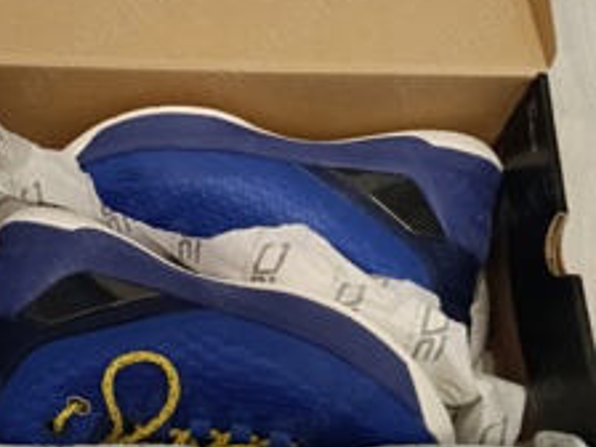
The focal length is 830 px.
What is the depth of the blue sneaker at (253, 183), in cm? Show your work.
Edge pixels: (79, 139), (486, 265)
Real size across the view ≈ 25.7 cm
Apparent size = √((486 − 79)² + (265 − 139)²) = 426 px
Depth = focal length × real size ÷ apparent size = 830 × 25.7 ÷ 426 = 50.1 cm
